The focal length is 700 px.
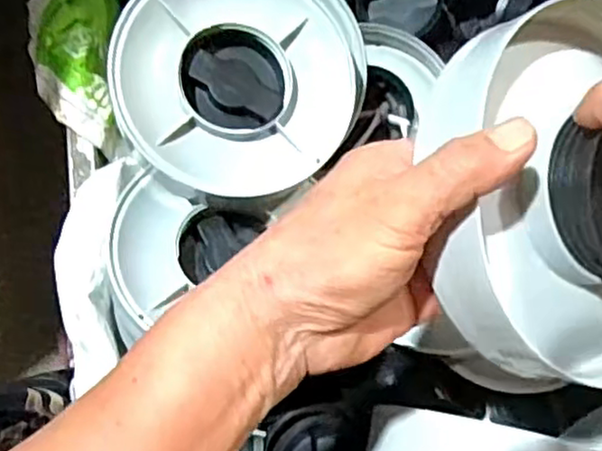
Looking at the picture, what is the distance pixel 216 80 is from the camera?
45.5 centimetres

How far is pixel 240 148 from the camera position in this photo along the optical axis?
44.8cm

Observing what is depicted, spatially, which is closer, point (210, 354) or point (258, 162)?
point (210, 354)

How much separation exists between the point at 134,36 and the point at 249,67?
0.252ft

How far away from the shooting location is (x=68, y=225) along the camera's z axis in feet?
1.53

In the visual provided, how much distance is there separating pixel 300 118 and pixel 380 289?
23.9 centimetres

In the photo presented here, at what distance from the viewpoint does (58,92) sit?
511 millimetres

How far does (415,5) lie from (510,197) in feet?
1.32

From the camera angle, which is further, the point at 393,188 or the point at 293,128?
the point at 293,128

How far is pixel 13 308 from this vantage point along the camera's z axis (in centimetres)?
73.3

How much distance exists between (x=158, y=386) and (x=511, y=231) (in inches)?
5.86

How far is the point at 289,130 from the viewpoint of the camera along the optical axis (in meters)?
0.46

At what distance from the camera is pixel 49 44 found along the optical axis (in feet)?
1.72

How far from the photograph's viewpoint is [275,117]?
1.503ft

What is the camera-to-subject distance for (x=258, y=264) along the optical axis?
0.24 metres

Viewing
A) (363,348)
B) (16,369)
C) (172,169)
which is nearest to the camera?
(363,348)

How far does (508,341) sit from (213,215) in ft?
0.82

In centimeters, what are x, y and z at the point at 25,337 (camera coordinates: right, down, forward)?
(-29.7, 12.1, 73.5)

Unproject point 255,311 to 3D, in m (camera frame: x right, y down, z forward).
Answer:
(-0.016, 0.030, 0.240)

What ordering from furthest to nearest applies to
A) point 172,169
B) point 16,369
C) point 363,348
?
point 16,369
point 172,169
point 363,348

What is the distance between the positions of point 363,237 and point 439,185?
0.101 ft

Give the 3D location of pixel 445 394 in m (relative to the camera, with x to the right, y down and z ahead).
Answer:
(0.116, 0.136, 0.559)
